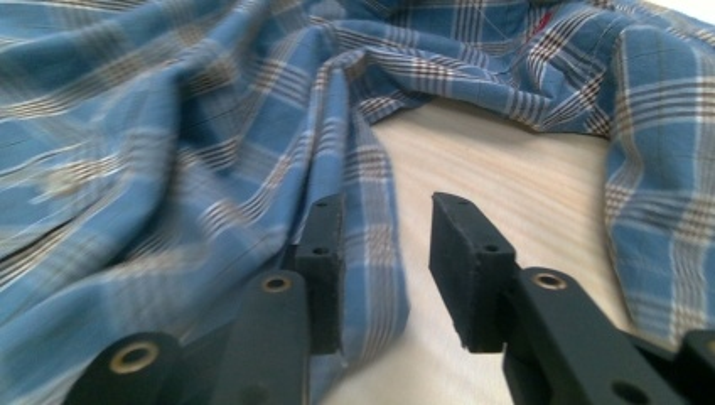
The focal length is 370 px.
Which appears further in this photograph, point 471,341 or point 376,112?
point 376,112

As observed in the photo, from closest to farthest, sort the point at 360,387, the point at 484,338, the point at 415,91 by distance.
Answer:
the point at 484,338
the point at 360,387
the point at 415,91

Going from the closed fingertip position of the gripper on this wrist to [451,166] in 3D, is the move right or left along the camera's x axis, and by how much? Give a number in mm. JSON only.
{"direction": "right", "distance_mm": 36}

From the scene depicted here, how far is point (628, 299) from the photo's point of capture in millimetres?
142

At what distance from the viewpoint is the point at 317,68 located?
0.666ft

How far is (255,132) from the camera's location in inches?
7.39

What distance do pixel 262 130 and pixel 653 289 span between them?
0.602 ft

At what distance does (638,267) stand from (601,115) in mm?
86

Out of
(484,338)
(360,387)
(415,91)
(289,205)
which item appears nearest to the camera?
(484,338)

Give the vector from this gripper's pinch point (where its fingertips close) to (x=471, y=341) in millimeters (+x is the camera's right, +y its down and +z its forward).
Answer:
(15, 23, -36)

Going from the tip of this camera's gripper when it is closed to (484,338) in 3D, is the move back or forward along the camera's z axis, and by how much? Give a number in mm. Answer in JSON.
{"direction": "back", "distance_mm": 36}

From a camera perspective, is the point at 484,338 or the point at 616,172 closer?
the point at 484,338

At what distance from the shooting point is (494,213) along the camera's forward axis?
0.162 metres

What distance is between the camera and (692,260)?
143 mm

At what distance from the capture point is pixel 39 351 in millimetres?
95

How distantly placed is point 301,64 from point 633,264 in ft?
0.595

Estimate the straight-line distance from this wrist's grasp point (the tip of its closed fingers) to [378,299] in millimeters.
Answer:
30

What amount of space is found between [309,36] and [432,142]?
9.3cm

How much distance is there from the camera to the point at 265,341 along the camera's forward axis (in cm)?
5.5

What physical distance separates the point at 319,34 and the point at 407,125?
74 millimetres

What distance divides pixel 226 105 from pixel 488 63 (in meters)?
0.158

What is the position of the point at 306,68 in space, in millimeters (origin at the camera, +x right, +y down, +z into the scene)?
(-28, -73, 199)

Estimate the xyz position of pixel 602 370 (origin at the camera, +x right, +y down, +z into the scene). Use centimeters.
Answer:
(3.3, 2.3, 4.9)

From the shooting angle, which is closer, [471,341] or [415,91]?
[471,341]

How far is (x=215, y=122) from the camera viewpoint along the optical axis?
7.21 inches

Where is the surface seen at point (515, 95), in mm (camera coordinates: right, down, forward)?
(79, -53, 183)

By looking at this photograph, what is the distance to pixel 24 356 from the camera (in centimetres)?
9.7
